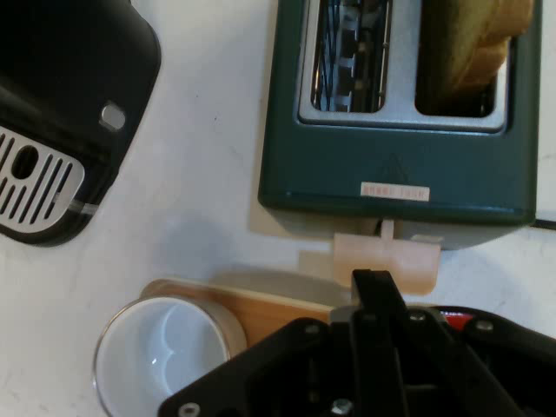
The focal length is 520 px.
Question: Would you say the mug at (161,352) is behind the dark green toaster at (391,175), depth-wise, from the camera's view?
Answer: Yes

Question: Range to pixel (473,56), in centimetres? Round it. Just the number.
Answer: 23

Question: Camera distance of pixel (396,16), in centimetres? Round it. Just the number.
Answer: 25

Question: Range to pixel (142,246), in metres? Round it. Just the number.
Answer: 0.42

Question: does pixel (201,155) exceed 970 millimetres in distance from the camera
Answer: No

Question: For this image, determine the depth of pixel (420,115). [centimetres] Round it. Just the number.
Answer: 24

